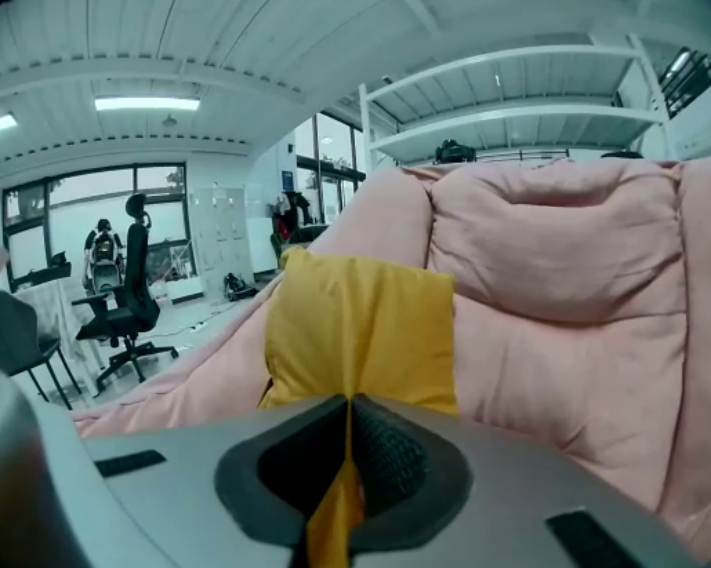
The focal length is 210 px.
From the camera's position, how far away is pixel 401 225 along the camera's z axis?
30.2cm

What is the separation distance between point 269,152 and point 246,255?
251.1 cm

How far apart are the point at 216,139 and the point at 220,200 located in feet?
4.558

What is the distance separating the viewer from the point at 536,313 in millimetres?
203

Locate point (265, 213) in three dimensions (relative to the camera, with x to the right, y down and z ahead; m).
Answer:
(-1.916, -1.534, 4.177)

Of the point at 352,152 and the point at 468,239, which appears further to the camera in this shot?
the point at 352,152

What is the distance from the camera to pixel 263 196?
4144 mm

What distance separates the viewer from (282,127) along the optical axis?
297.6 cm

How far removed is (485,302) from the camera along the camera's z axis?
0.249m

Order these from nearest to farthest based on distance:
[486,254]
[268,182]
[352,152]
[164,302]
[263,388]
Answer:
[263,388] → [486,254] → [164,302] → [268,182] → [352,152]

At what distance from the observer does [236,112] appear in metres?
2.519

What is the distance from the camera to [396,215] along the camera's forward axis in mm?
308

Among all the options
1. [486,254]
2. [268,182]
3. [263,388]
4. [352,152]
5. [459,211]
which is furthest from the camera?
[352,152]

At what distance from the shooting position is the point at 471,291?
0.255 meters

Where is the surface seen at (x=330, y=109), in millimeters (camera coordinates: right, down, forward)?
(-732, -5216, 5211)

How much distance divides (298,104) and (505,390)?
3.703 metres

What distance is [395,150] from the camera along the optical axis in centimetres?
153.4

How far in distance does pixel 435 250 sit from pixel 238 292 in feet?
11.202

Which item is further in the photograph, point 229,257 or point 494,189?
point 229,257

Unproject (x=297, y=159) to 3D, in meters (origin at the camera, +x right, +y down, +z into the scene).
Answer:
(-1.508, -3.280, 4.941)

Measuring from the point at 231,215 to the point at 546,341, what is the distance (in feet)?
13.785

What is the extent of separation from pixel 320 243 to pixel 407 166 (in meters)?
2.022

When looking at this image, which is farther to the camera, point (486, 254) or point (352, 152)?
point (352, 152)
